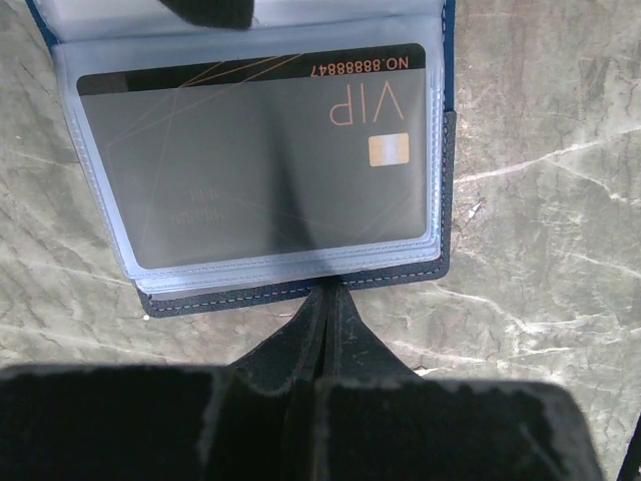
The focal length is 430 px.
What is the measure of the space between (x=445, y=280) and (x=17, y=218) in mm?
139

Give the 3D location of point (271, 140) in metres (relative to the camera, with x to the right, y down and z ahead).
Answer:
(-0.013, -0.026, 0.116)

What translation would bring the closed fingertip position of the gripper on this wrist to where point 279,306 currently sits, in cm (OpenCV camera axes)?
(-1.9, 0.5, 0.5)

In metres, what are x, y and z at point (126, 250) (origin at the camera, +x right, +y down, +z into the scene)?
(-0.055, 0.003, 0.127)

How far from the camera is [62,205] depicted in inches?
5.28

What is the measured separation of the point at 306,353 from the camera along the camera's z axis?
3.41 inches

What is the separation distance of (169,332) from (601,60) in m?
0.165

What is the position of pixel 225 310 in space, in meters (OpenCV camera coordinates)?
(-0.033, 0.024, 0.154)

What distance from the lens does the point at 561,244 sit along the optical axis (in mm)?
149

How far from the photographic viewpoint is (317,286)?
0.140 metres

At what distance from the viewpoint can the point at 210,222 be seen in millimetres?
125

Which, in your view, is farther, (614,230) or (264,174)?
(614,230)

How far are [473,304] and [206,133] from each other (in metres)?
0.110

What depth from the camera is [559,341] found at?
0.170 meters

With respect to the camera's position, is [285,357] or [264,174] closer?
[285,357]

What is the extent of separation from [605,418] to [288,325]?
18.1cm

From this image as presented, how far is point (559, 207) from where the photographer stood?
0.466ft

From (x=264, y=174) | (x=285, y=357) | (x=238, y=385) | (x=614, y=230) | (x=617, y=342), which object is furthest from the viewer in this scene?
(x=617, y=342)

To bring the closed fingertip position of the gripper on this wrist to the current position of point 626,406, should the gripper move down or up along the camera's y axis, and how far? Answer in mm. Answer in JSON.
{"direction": "down", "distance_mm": 60}

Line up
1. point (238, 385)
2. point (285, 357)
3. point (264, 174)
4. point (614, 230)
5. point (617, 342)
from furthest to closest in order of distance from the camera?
point (617, 342) > point (614, 230) > point (264, 174) > point (285, 357) > point (238, 385)

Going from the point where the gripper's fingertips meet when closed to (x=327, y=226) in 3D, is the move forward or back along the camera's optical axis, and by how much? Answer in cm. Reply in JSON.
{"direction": "back", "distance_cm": 2.2}

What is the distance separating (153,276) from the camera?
5.19 inches

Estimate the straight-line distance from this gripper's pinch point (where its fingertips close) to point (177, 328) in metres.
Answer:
0.057

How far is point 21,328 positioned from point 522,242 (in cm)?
17.6

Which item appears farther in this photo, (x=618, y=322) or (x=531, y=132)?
(x=618, y=322)

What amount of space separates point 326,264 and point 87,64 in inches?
3.17

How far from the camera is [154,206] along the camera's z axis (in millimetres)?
122
